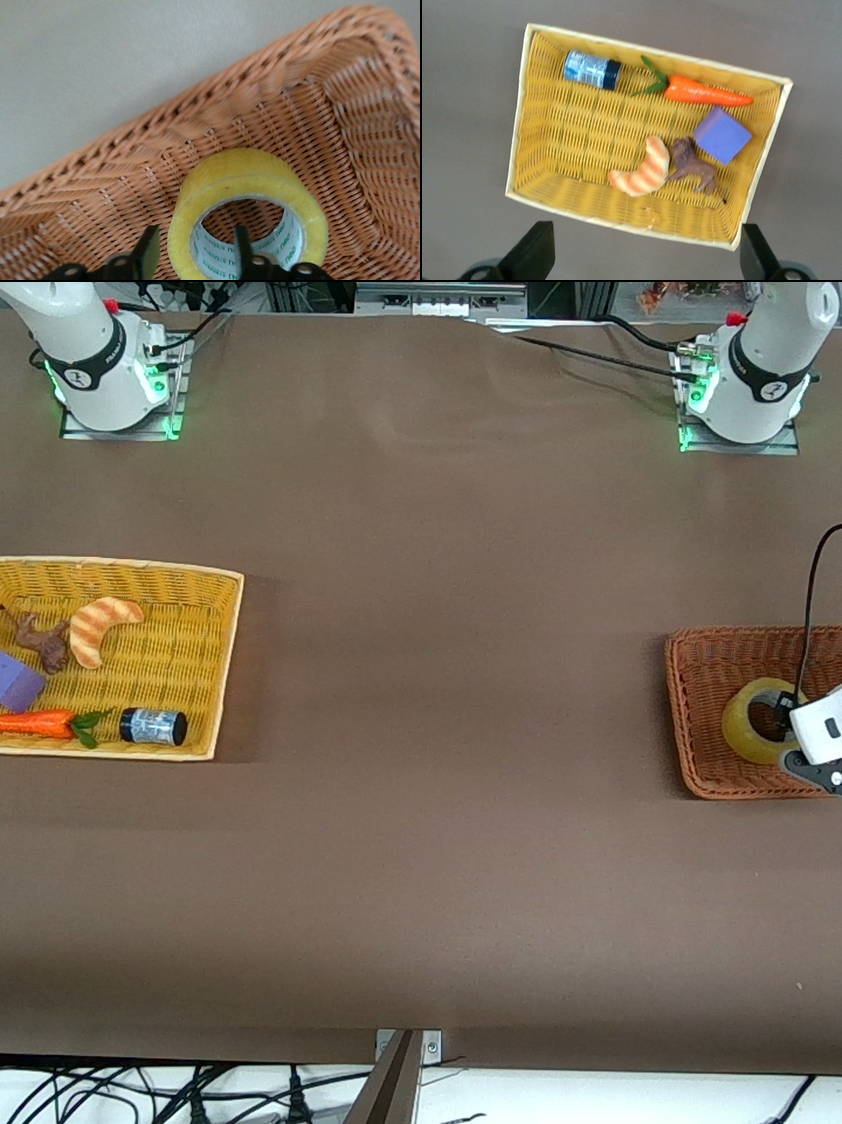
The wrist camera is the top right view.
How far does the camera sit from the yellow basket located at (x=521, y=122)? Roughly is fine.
48 cm or so.
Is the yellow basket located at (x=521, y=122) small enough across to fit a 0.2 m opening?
No.
